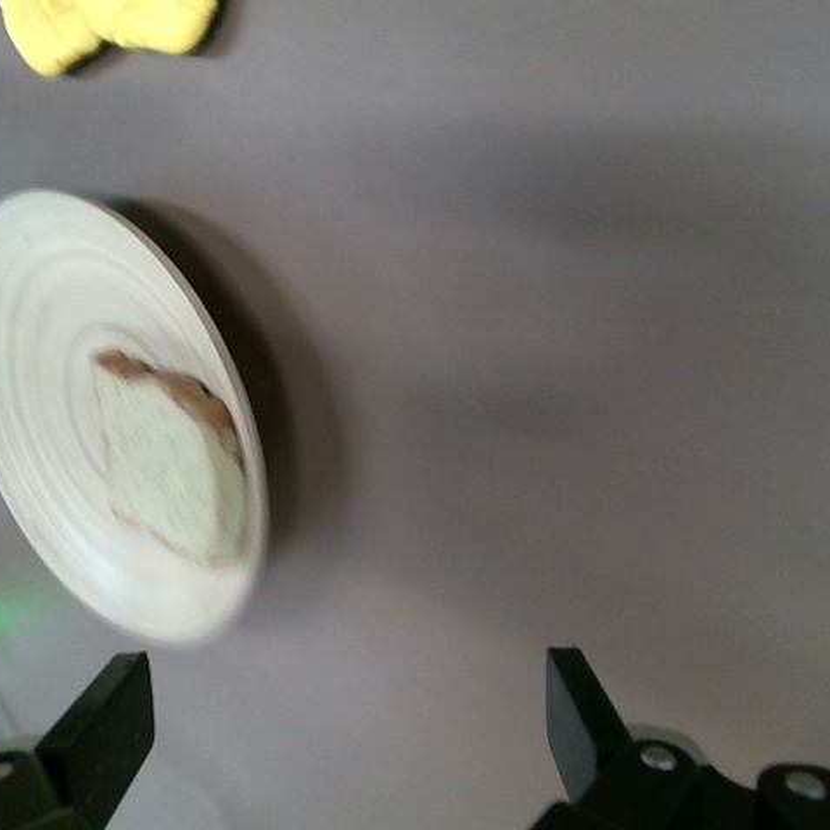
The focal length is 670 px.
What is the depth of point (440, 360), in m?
0.325
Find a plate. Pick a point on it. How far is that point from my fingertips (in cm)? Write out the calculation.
Where the fingertips would meet: pixel (349, 661), depth ≈ 16.4 cm
Plate: pixel (61, 284), depth ≈ 43.0 cm
Ahead = object depth - fingertip depth = 43.0 - 16.4 = 26.6 cm
Right of the fingertips ≈ -20.4 cm
Down from the fingertips ≈ -14.6 cm
Total distance = √(ahead² + right² + down²) = √(26.6² + (-20.4)² + (-14.6)²) = 36.6 cm
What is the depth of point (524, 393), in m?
0.306
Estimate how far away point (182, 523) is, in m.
0.405
